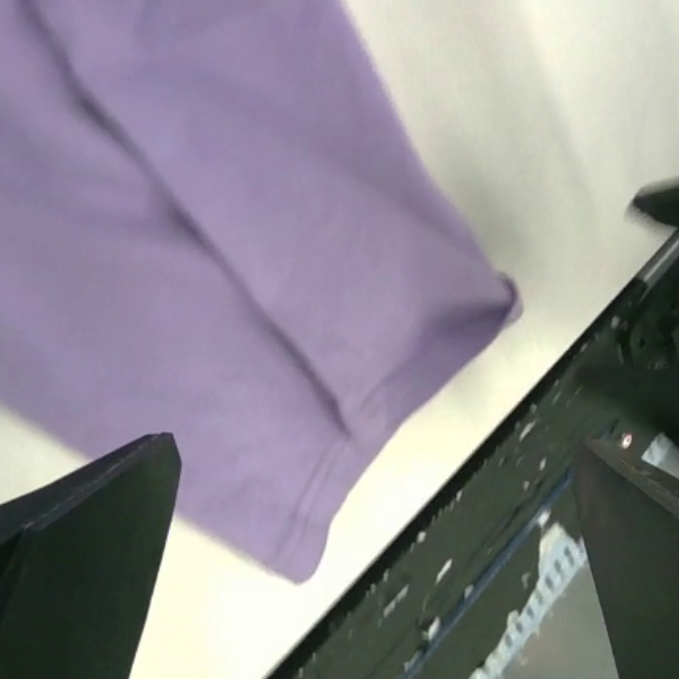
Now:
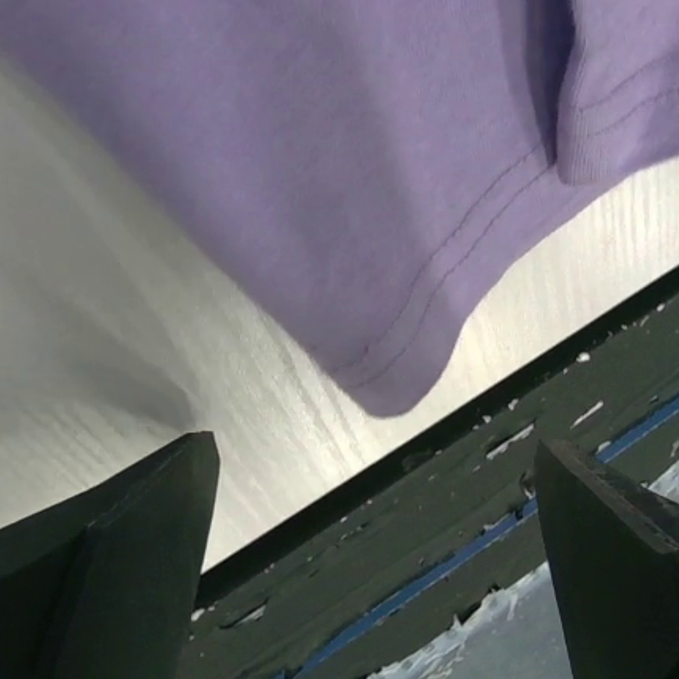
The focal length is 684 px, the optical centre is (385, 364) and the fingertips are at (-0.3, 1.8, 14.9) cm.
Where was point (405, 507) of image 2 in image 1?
[340, 658]
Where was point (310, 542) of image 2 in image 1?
out of view
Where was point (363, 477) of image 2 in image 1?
[304, 643]
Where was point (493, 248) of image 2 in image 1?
[331, 490]
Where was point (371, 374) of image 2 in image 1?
[283, 563]
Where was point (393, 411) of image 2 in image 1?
[303, 579]
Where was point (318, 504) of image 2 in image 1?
[275, 672]
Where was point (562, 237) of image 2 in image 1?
[372, 475]
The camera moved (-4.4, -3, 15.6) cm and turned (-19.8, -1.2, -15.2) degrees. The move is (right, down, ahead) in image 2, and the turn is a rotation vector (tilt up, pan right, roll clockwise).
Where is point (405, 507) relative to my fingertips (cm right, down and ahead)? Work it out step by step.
Same point in image 1: (340, 658)
Lens distortion: small
With the camera's turn undone = (340, 658) rotated by (19.8, 1.2, 15.2) degrees = (318, 390)
Parallax in y = 390 − 507 = -117 px
Pixels from centre = 390 − 364 = 26 px
Depth = (focal length × move down − pixels from centre × move ahead) / parallax = (684 × (-3) − 26 × 15.6) / (-117) = (-2052 − 405.6) / (-117) = -2457.6 / (-117) = 21.0 cm
Right of the camera = (x − centre x) × depth / focal length = (405 − 385) × 21.0 / 684 = 0.6 cm
Down from the camera = (y − centre y) × depth / focal length = (507 − 364) × 21.0 / 684 = 4.4 cm
Offset = (right, down, depth) − fingertips = (0.6, 4.4, 21.0) − (-0.3, 1.8, 14.9) = (0.9, 2.6, 6.1) cm
Is that point where the fingertips would close? no
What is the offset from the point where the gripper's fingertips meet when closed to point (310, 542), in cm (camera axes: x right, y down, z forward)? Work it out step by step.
Same point in image 1: out of view, so can't triangulate
Depth ≈ 20.0 cm
Right of the camera = (x − centre x) × depth / focal length = (310 − 385) × 20.0 / 684 = -2.2 cm
Down from the camera = (y − centre y) × depth / focal length = (542 − 364) × 20.0 / 684 = 5.2 cm
Offset = (right, down, depth) − fingertips = (-2.2, 5.2, 20.0) − (-0.3, 1.8, 14.9) = (-1.9, 3.4, 5.1) cm
Is that point where the fingertips would close? no
